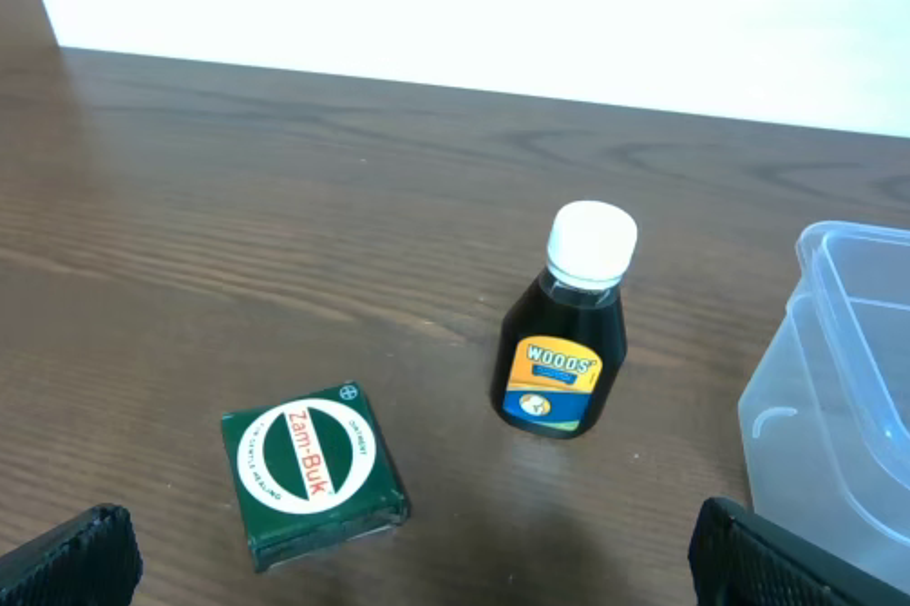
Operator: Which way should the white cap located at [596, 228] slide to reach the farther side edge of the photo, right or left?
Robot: Left
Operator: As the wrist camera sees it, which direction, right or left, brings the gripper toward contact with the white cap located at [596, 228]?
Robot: Right
